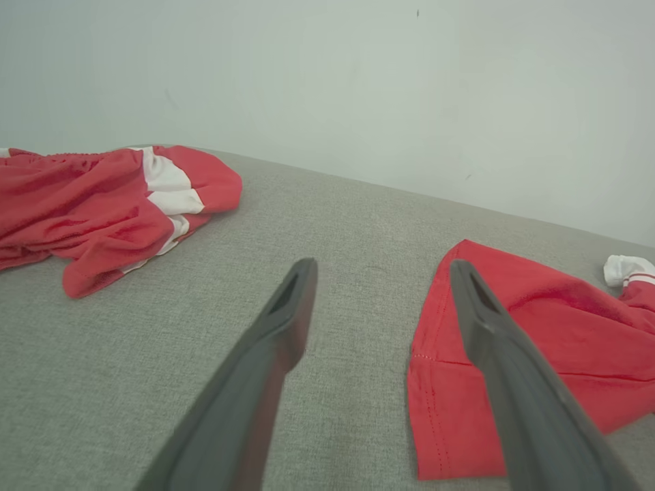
Point (119, 202) is how far from point (24, 90), in metres? ~0.59 metres
how far point (421, 135) from point (316, 62)
In metres, please. ~0.23 metres
Is the gap between the camera and point (316, 62) smaller than 0.35 metres? no
How far away does point (24, 90) sit from the point where this was shot, in metres? ~0.66 metres
